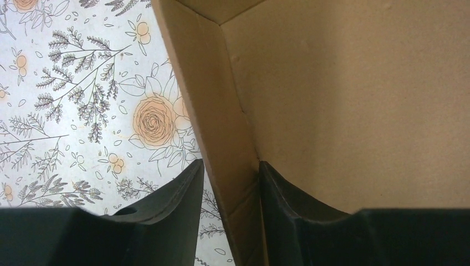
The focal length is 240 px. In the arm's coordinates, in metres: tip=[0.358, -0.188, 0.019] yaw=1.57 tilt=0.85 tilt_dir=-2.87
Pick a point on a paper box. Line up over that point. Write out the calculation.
Paper box: at (325, 82)
Going straight down, the gripper lands at: (232, 165)
Error right in the picture ≈ 0.054 m
Error up in the picture ≈ 0.051 m
Picture right, in the arm's axes = (cos(yaw), sin(yaw)) = (cos(1.57), sin(1.57)) = (0.001, 1.000)
Picture up, in the arm's axes = (-sin(yaw), cos(yaw)) = (-1.000, 0.001)
Move = error right × picture right + error up × picture up = 0.054 × (0.001, 1.000) + 0.051 × (-1.000, 0.001) = (-0.051, 0.054) m
New position = tip + move = (0.358, -0.188) + (-0.051, 0.054) = (0.307, -0.134) m
Distance to move = √((-0.051)² + 0.054²) = 0.074 m
Lined up before the move (within 0.02 m)? 0.074 ≥ 0.02, so no
